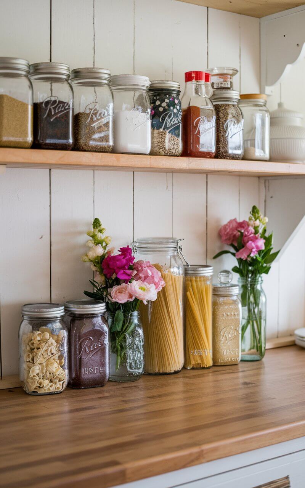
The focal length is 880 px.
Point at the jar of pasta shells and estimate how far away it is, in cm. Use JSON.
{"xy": [43, 349], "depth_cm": 149.0}
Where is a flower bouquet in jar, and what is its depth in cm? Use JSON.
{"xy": [121, 299], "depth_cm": 154.6}
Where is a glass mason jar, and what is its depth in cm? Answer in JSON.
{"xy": [163, 307], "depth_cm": 161.4}
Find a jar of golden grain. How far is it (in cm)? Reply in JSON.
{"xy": [226, 321], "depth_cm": 169.8}
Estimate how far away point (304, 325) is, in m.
1.990
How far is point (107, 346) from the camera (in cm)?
154.8
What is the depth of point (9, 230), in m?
1.567
